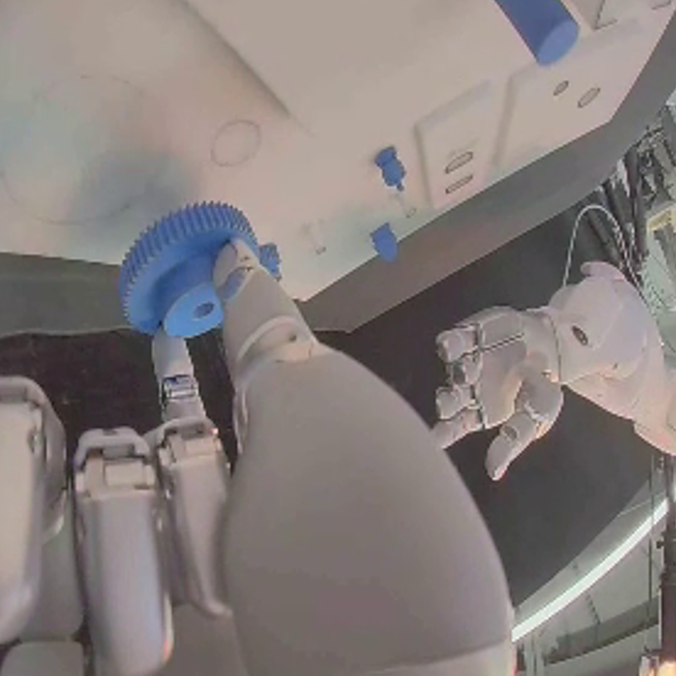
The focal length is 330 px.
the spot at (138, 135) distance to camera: 0.098 meters
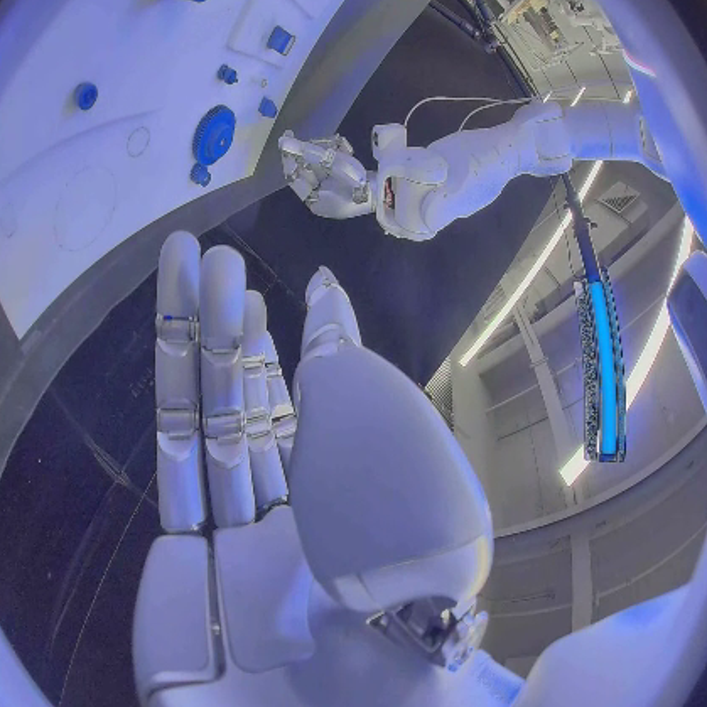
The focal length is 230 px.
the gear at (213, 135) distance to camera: 0.172 meters
